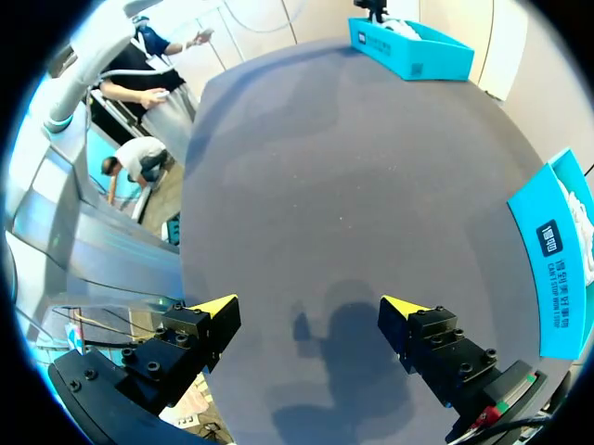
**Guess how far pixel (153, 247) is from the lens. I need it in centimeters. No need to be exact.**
roughly 51 centimeters

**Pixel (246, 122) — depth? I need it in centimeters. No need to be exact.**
roughly 42 centimeters

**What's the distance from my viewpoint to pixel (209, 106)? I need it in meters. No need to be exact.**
roughly 0.52 meters

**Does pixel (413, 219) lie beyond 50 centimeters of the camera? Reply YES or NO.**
NO

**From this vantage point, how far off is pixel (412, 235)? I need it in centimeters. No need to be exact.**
roughly 26 centimeters

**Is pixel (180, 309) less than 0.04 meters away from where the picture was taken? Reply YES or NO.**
NO

